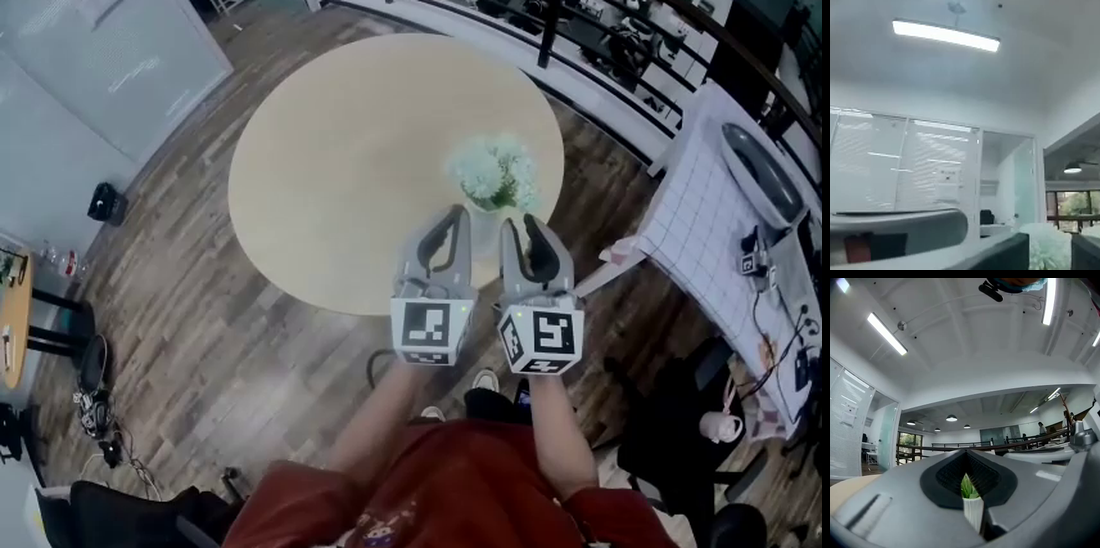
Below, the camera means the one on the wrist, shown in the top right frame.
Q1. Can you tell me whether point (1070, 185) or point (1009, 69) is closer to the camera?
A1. point (1009, 69)

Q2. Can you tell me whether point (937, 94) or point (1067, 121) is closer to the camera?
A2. point (1067, 121)

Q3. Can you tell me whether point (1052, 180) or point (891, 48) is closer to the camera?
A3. point (891, 48)

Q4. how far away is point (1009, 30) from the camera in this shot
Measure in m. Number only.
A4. 2.73

